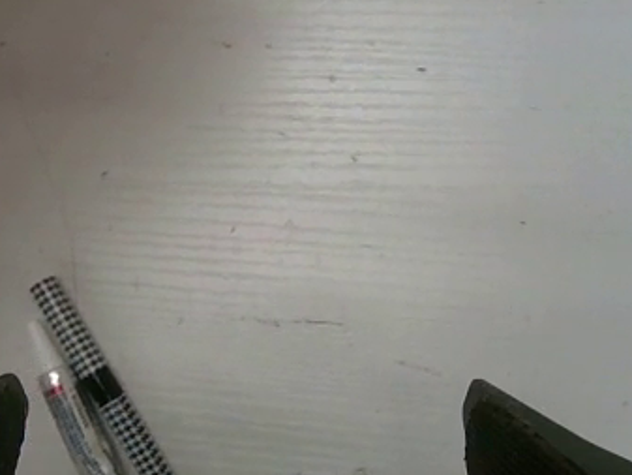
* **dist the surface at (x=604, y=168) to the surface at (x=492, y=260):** 4.7 cm
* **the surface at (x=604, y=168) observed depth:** 24.9 cm
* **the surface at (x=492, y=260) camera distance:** 24.5 cm
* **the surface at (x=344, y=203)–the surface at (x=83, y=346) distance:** 9.7 cm
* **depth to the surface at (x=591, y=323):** 24.3 cm
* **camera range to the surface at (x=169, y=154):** 24.7 cm
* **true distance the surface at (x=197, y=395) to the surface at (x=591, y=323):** 13.1 cm
